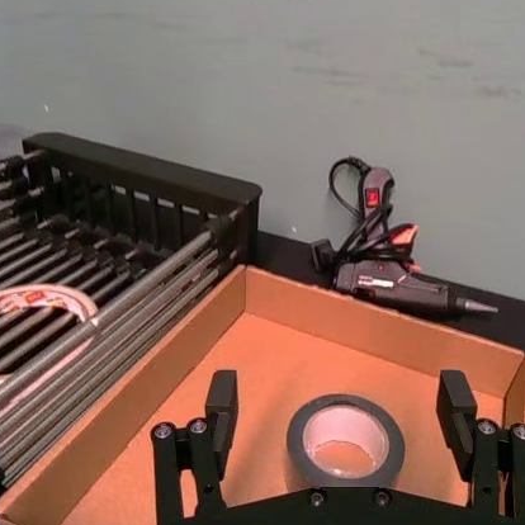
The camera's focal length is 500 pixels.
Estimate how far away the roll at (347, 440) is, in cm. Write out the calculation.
True size ≈ 5.8 cm
Opposite edges: (287, 440), (403, 440)
Apparent size = 403 - 287 = 116 px
Depth = focal length · true size / apparent size = 500 · 5.8 / 116 = 25.0 cm
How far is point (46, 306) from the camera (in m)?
0.339
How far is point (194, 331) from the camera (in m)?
0.307
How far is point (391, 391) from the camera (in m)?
0.316
